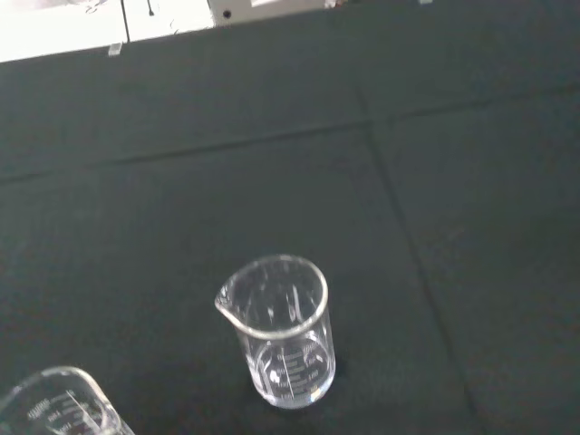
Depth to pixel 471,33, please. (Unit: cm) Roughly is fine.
78 cm

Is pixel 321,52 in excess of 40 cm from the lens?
yes

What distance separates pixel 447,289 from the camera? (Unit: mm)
464 mm

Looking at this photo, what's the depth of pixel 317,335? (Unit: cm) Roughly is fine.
36 cm

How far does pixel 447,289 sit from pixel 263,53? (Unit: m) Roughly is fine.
0.49 m

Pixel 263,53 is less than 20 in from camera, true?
no

